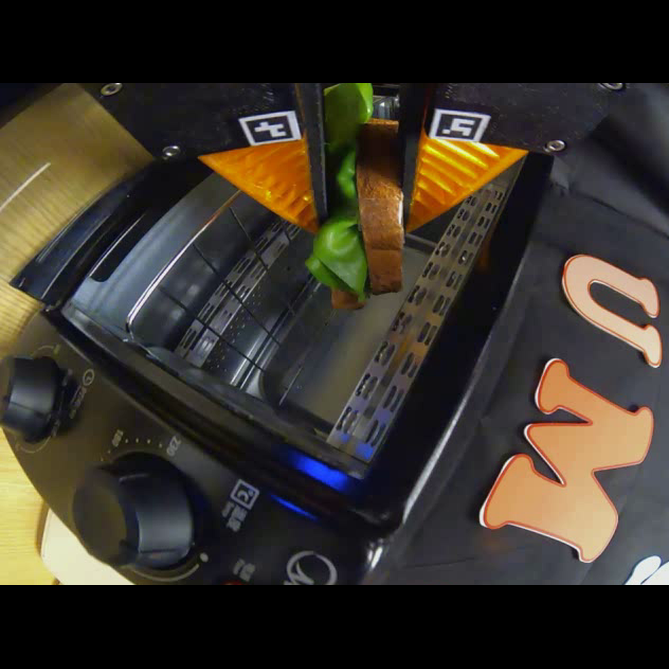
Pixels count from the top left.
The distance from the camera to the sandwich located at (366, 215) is 115 mm.
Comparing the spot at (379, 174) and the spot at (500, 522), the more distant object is the spot at (500, 522).
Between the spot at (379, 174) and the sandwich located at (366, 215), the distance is 17 mm.
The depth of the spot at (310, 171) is 98 mm.
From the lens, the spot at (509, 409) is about 504 mm away.
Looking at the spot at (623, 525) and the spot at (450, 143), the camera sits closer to the spot at (450, 143).
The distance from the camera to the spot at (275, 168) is 97 mm.
